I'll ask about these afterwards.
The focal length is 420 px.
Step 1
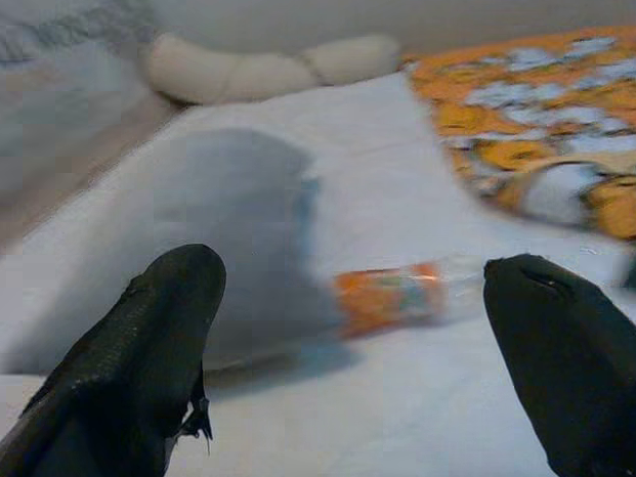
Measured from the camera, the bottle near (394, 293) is 37 centimetres away.
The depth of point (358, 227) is 56 centimetres.
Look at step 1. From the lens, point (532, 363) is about 8 centimetres away.
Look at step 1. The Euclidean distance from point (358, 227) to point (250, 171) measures 18 centimetres.
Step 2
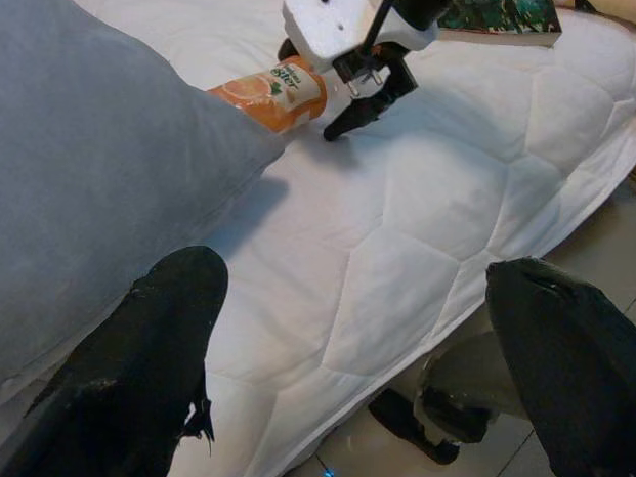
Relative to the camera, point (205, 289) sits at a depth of 9 centimetres.
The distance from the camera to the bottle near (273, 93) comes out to 30 centimetres.
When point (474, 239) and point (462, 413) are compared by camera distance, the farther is point (462, 413).
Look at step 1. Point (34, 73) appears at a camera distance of 85 centimetres.
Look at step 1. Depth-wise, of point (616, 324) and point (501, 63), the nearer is point (616, 324).
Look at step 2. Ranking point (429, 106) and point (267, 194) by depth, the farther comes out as point (429, 106).
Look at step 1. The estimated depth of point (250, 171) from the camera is 43 centimetres.
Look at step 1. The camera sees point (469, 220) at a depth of 52 centimetres.
